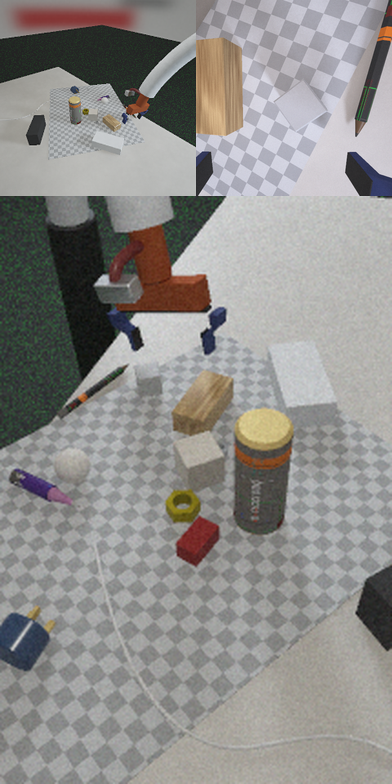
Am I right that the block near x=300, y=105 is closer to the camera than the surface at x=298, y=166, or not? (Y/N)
Y.
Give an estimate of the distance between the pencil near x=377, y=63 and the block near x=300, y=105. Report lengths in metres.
The distance separating the pencil near x=377, y=63 and the block near x=300, y=105 is roughly 0.071 m.
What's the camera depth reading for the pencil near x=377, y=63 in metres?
The range from the camera to the pencil near x=377, y=63 is 0.115 m.
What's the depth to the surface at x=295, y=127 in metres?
The camera sees the surface at x=295, y=127 at a depth of 0.107 m.
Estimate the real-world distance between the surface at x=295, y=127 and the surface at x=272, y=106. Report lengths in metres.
The straight-line distance between the surface at x=295, y=127 and the surface at x=272, y=106 is 0.044 m.
